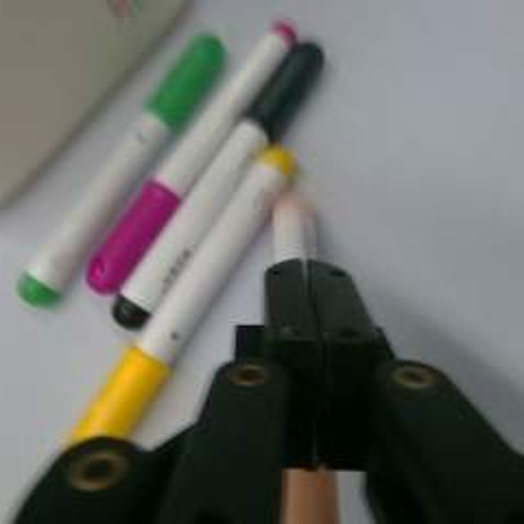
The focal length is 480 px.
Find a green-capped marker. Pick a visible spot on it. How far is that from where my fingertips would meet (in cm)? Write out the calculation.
Where the fingertips would meet: pixel (292, 289), depth: about 11.2 cm
Green-capped marker: pixel (195, 70), depth: about 20.2 cm
Forward = object depth - fingertip depth = 20.2 - 11.2 = 9.0 cm
Right of the fingertips: about -3.4 cm
Down from the fingertips: about -8.8 cm
Straight-line distance = sqrt(forward^2 + right^2 + down^2) = sqrt(9.0^2 + (-3.4)^2 + (-8.8)^2) = 13.0 cm
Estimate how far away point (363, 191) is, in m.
0.18
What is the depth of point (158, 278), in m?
0.17
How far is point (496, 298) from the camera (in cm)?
15.8
